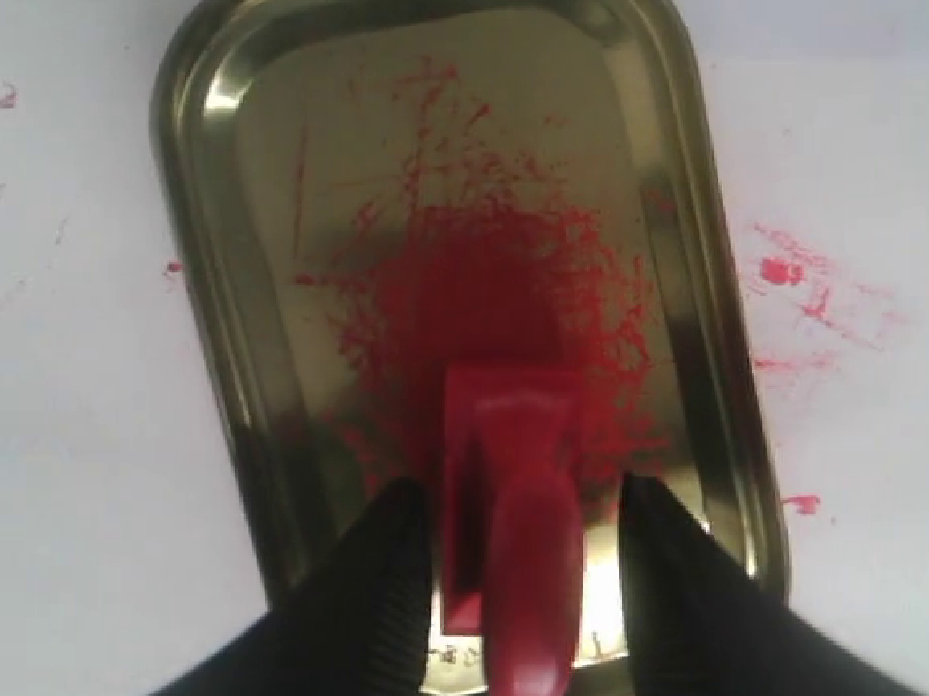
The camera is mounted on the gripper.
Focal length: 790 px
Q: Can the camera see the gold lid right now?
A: yep
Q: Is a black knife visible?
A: nope
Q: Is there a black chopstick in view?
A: nope
